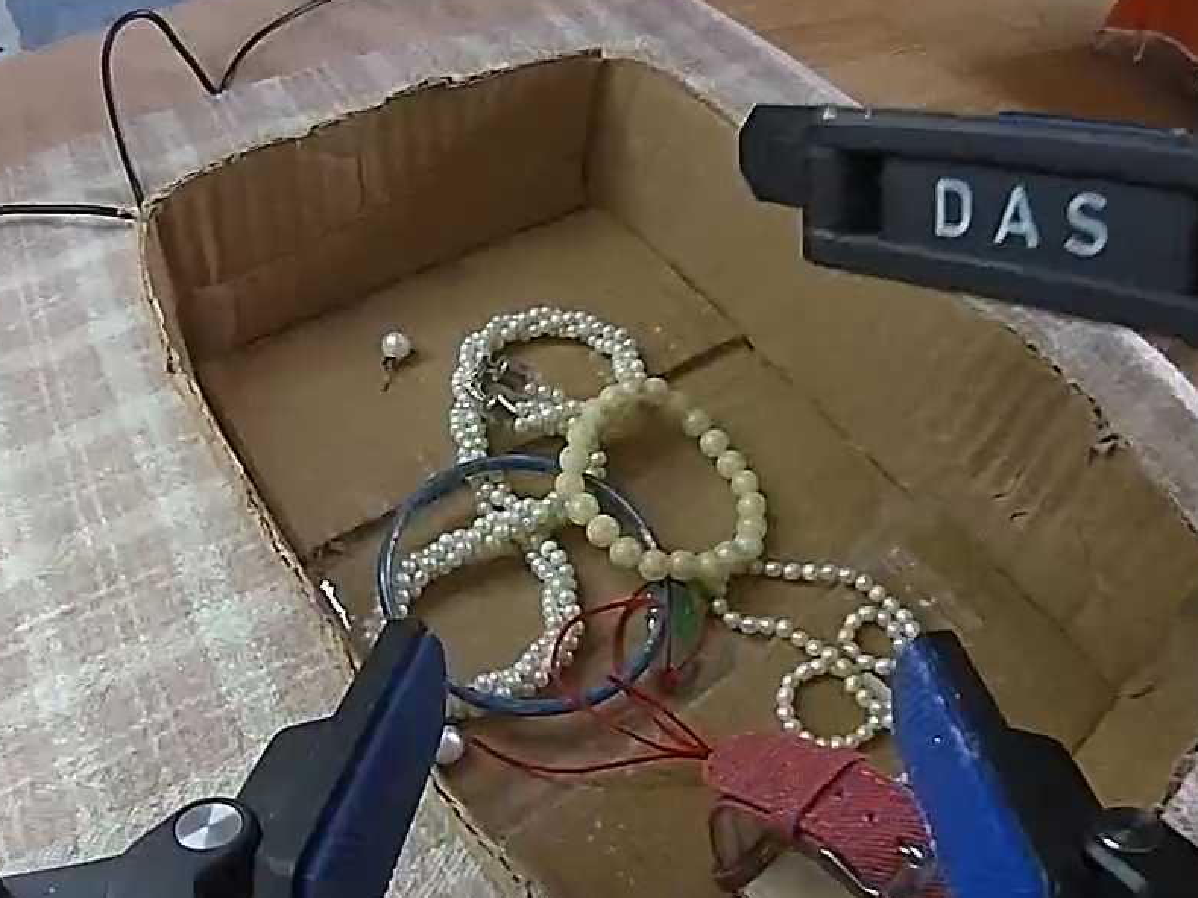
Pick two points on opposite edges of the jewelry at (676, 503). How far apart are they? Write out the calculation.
True size ≈ 6.0 cm
Edges: (577, 410), (744, 568)
Size in pixels = √((744 − 577)² + (568 − 410)²) = 230 px
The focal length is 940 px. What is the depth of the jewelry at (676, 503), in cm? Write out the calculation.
Distance from the camera = focal length × true size / size in pixels = 940 × 6.0 / 230 = 24.5 cm
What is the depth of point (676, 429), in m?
0.27
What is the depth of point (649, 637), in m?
0.22
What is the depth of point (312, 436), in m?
0.24
